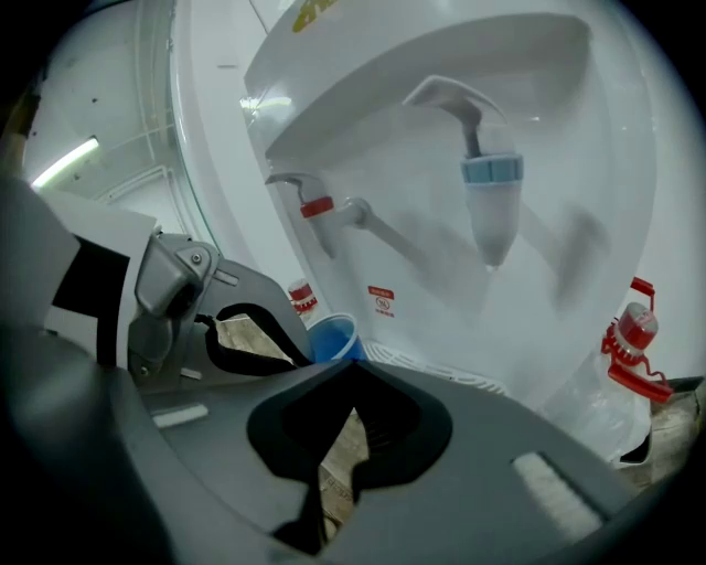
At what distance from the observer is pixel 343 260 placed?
0.197m

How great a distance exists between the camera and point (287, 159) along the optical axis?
0.449 ft

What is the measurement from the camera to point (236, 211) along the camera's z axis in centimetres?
48.8

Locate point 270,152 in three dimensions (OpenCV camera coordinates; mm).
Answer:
(-82, -123, 129)

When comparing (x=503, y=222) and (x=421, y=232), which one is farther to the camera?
(x=421, y=232)

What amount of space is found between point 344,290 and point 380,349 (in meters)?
0.111

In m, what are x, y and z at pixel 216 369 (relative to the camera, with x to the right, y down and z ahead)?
(-0.090, 0.058, 0.082)

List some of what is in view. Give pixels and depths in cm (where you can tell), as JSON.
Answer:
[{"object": "red tap", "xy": [313, 208], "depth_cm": 11.1}, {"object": "blue tap", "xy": [490, 203], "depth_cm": 5.0}, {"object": "cup", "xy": [334, 336], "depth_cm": 16.9}, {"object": "red cap", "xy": [630, 339]}]

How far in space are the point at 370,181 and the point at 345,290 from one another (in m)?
0.140

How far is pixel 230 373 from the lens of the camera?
0.287 feet

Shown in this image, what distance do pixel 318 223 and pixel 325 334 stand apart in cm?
10.9

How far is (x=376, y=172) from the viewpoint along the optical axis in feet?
0.390

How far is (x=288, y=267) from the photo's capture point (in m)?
0.654

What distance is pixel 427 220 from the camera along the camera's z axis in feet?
0.384

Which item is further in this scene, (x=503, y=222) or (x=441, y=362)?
(x=441, y=362)

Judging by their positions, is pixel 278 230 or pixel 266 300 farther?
pixel 278 230

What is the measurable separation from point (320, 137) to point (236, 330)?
1.696 m

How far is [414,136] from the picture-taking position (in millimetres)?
86
